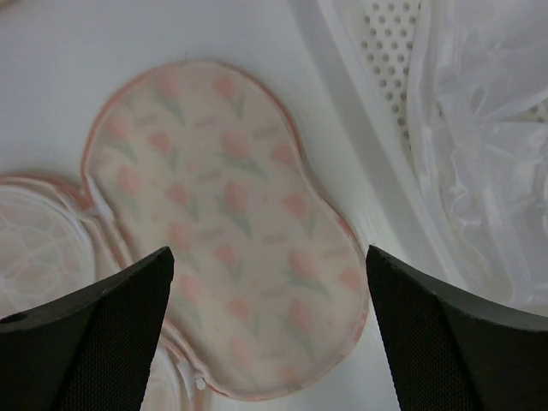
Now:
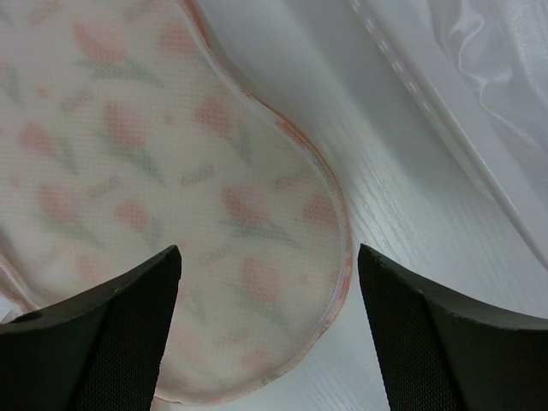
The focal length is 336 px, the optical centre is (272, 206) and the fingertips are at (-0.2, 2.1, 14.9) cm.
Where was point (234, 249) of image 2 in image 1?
[288, 292]
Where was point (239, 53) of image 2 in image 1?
[319, 170]
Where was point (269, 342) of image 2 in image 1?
[298, 362]
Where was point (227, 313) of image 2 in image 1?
[274, 335]
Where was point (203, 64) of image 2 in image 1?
[296, 172]
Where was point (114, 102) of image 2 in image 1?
[233, 182]
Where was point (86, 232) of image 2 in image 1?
[192, 260]
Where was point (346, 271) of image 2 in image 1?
[361, 322]
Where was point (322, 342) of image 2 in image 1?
[335, 372]
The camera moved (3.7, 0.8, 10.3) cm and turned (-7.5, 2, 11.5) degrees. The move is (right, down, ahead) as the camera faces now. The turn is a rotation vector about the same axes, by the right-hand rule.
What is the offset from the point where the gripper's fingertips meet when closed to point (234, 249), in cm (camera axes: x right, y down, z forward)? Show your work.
Same point in image 1: (288, 292)
Lens distortion: small
Corrected for the turn = (288, 292) rotated by (7.5, -2, -11.5) degrees = (288, 243)
Disparity in x = 288 - 234 = 54 px
Pixels from centre = 288 - 272 = 16 px
Depth = (focal length × move right - pixels from centre × move ahead) / disparity = (336 × 3.7 - 16 × 10.3) / 54 = (1243.2 - 164.8) / 54 = 1078.4 / 54 = 20.0 cm
Right of the camera = (x - centre x) × depth / focal length = (234 - 272) × 20.0 / 336 = -2.3 cm
Down from the camera = (y - centre y) × depth / focal length = (249 - 206) × 20.0 / 336 = 2.6 cm
From the fingertips = (right, down, depth) - fingertips = (-2.3, 2.6, 20.0) - (-0.2, 2.1, 14.9) = (-2.1, 0.5, 5.1) cm
Between the fingers? no
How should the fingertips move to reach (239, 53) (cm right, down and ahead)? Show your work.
Same point in image 1: (319, 170)
Lens distortion: small
Corrected for the turn = (319, 170) rotated by (7.5, -2, -11.5) degrees = (295, 117)
Disparity in y = 117 - 53 = 64 px
Pixels from centre = 117 - 206 = -89 px
Depth = (focal length × move down - pixels from centre × move ahead) / disparity = (336 × 0.8 - (-89) × 10.3) / 64 = (268.8 - (-916.7)) / 64 = 1185.5 / 64 = 18.5 cm
Right of the camera = (x - centre x) × depth / focal length = (239 - 272) × 18.5 / 336 = -1.8 cm
Down from the camera = (y - centre y) × depth / focal length = (53 - 206) × 18.5 / 336 = -8.4 cm
From the fingertips = (right, down, depth) - fingertips = (-1.8, -8.4, 18.5) - (-0.2, 2.1, 14.9) = (-1.6, -10.5, 3.6) cm
Between the fingers? no
